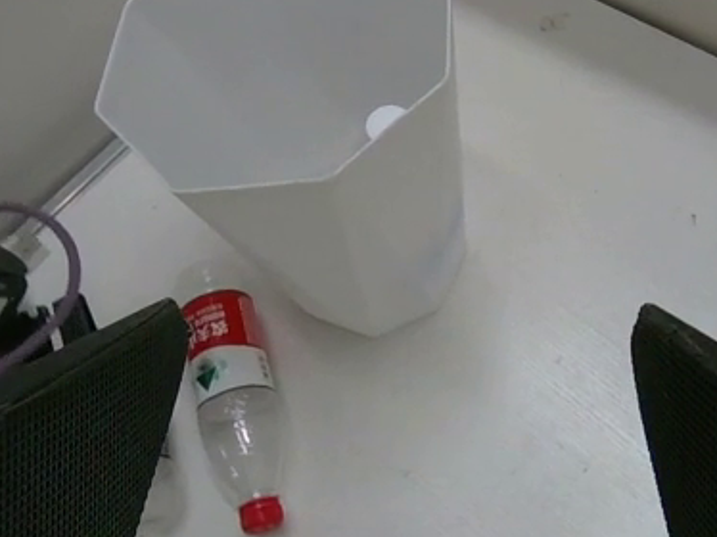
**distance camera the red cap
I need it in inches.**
Maybe 22.6 inches.

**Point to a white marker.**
I don't see a white marker.

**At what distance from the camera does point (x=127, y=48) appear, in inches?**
Somewhere near 19.0 inches.

